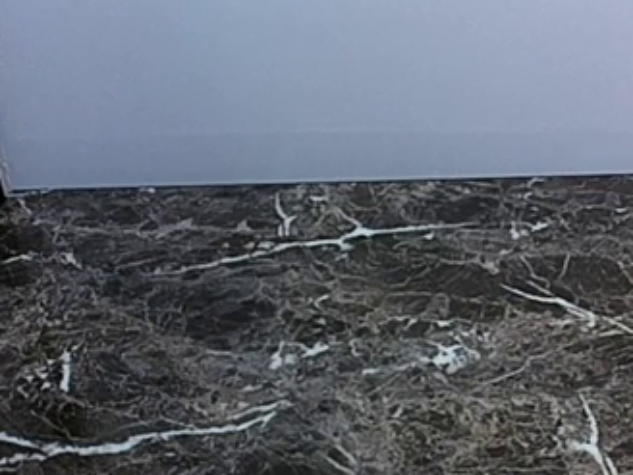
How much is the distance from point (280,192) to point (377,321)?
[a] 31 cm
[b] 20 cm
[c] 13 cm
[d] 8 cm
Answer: b
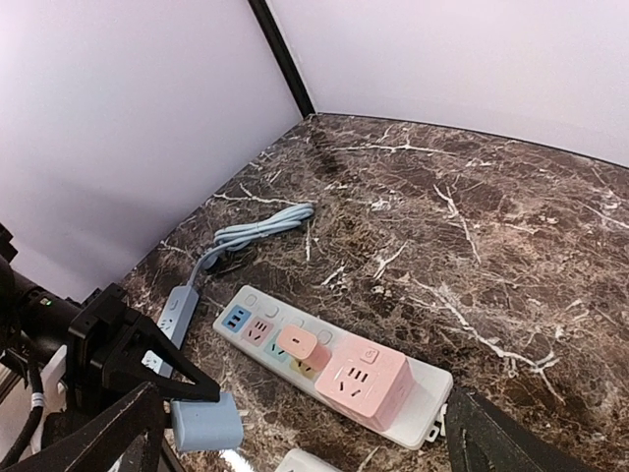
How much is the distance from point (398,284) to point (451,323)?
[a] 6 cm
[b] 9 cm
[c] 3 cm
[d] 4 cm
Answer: b
